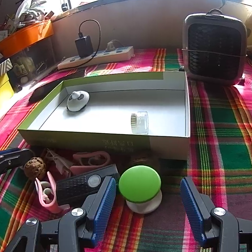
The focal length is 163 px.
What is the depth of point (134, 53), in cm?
46.4
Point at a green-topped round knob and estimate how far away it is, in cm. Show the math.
Pixel: (140, 180)
Opposite edges: (124, 199), (160, 178)
Size in the image = sqrt((160 - 124)^2 + (199 - 178)^2) = 42 px
Physical size: about 3.1 cm
Distance from the camera = focal length * physical size / size in the image = 163 * 3.1 / 42 = 12.0 cm
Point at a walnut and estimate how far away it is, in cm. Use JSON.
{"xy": [35, 167], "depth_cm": 15.2}
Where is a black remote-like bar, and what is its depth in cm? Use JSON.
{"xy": [84, 184], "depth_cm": 13.4}
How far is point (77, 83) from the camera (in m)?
0.282
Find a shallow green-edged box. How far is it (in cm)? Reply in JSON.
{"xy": [105, 145], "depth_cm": 16.5}
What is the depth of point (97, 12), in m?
0.451
